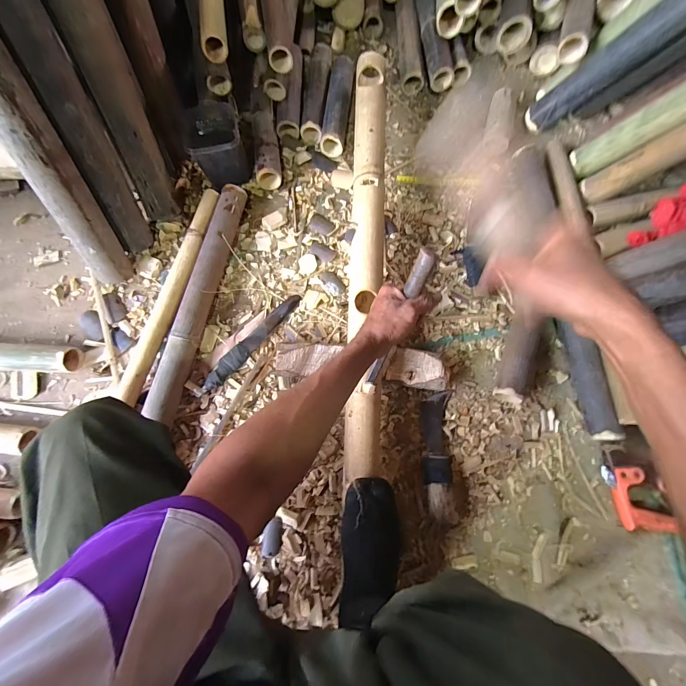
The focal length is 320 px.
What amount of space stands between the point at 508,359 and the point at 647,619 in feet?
1.608

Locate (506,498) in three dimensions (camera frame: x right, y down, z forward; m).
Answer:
(0.307, 0.292, 0.607)

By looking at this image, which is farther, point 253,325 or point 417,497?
point 253,325

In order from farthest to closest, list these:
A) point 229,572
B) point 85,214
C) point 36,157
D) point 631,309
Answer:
1. point 85,214
2. point 36,157
3. point 631,309
4. point 229,572

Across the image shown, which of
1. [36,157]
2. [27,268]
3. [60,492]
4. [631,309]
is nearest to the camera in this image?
[631,309]

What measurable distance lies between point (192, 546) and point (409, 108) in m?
0.982

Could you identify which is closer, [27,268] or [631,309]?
[631,309]

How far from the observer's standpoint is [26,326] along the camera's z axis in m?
0.675

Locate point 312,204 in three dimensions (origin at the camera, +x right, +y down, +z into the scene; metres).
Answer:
(-0.071, -0.322, 0.756)

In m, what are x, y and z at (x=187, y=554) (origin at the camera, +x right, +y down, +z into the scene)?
(-0.096, 0.131, 0.200)

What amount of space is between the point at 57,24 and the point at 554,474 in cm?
109.3

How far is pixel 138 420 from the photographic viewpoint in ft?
1.381

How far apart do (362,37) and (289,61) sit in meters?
0.330

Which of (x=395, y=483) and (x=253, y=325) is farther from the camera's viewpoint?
(x=253, y=325)

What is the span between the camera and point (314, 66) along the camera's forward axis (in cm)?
78.7

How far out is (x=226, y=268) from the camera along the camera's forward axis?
0.707m

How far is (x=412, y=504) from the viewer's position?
0.596m

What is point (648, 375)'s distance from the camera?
0.784 feet

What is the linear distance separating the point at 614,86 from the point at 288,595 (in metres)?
1.200

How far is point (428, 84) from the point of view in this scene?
2.613 ft

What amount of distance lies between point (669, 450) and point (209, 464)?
348 mm

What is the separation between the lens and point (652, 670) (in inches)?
21.15

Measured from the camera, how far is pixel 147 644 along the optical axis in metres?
0.158
